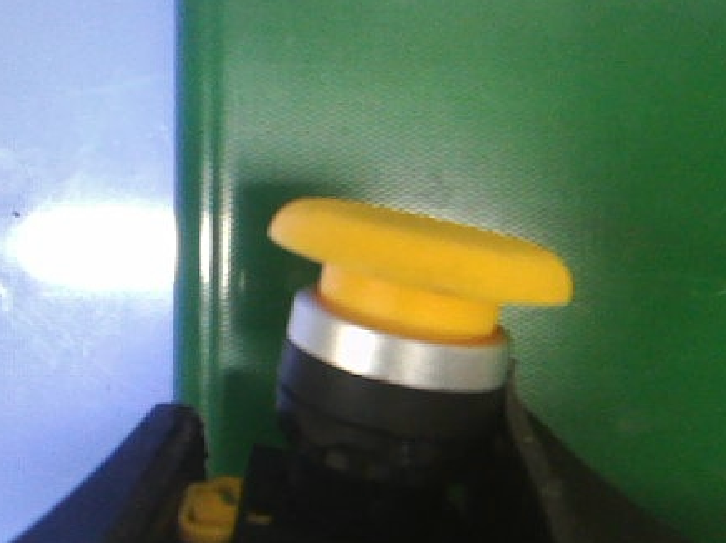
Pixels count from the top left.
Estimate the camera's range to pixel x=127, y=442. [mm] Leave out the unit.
107
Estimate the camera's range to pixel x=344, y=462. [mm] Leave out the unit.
101
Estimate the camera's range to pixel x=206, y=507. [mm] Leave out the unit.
106
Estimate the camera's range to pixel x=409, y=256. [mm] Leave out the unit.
101
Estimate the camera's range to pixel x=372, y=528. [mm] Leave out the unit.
101
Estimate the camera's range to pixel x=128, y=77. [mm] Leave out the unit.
210
